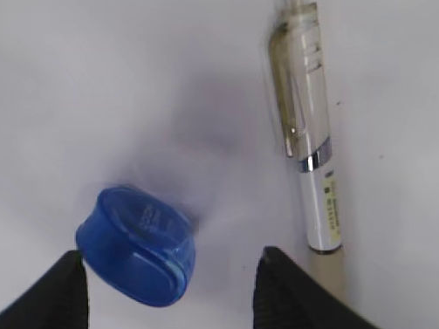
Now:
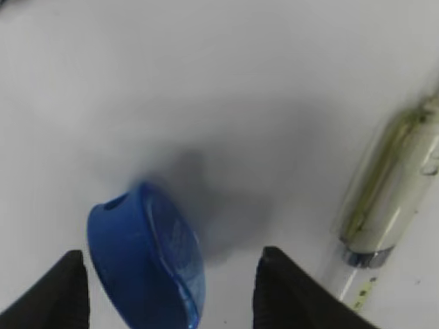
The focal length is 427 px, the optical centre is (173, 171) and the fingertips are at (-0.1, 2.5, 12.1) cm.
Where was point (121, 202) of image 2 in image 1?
[92, 216]
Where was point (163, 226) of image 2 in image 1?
[135, 215]
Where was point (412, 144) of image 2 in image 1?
[288, 53]
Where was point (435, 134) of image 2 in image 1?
[299, 36]
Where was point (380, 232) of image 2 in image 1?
[310, 133]
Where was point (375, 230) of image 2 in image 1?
[305, 133]
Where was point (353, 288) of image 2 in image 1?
[318, 190]
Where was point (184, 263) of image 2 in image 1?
[163, 238]
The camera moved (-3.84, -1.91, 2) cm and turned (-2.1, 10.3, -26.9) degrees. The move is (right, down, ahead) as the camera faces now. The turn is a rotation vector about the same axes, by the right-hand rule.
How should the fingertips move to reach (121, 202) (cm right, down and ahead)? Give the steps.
In image 1: (92, 216)
Lens distortion: small
With the camera's turn undone = (92, 216) rotated by (2.1, -10.3, 26.9) degrees = (3, 141)
Shift in x = 3 - 121 = -118 px
Pixels from centre = 3 - 173 = -170 px
Depth = (focal length · move right - pixels from centre · move ahead) / shift = (427 · (-3.84) - (-170) · 2) / (-118) = (-1639.68 - (-340)) / (-118) = -1299.68 / (-118) = 11.0 cm
Right of the camera = (x - centre x) · depth / focal length = (121 - 173) · 11.0 / 427 = -1.3 cm
Down from the camera = (y - centre y) · depth / focal length = (202 - 171) · 11.0 / 427 = 0.8 cm
Offset = (right, down, depth) - fingertips = (-1.3, 0.8, 11.0) - (-0.1, 2.5, 12.1) = (-1.2, -1.7, -1.1) cm
Between the fingers? no
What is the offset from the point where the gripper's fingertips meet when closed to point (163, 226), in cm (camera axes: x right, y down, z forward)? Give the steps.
In image 1: (135, 215)
Lens distortion: small
With the camera's turn undone = (135, 215) rotated by (2.1, -10.3, 26.9) degrees = (46, 160)
Shift in x = 46 - 163 = -117 px
Pixels from centre = 46 - 173 = -127 px
Depth = (focal length · move right - pixels from centre · move ahead) / shift = (427 · (-3.84) - (-127) · 2) / (-117) = (-1639.68 - (-254)) / (-117) = -1385.68 / (-117) = 11.8 cm
Right of the camera = (x - centre x) · depth / focal length = (163 - 173) · 11.8 / 427 = -0.3 cm
Down from the camera = (y - centre y) · depth / focal length = (226 - 171) · 11.8 / 427 = 1.5 cm
Offset = (right, down, depth) - fingertips = (-0.3, 1.5, 11.8) - (-0.1, 2.5, 12.1) = (-0.2, -1.0, -0.3) cm
Between the fingers? maybe
